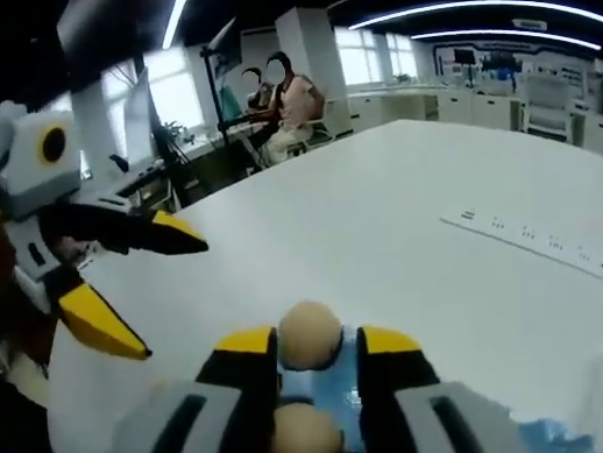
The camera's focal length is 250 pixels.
Please tell me the depth of the spot at (278, 262) as seen from the camera. Answer in centimetres. Reply in plain English. The z-distance from the camera to the spot at (278, 262) is 28.2 cm.
Answer this for the image: the spot at (135, 292) closer to the camera than the spot at (416, 245)? Yes or no? No.
Which lies at a shorter distance from the camera: the spot at (370, 115) or the spot at (318, 169)? Reply in plain English. Checking the spot at (370, 115) against the spot at (318, 169), the one with less depth is the spot at (318, 169).
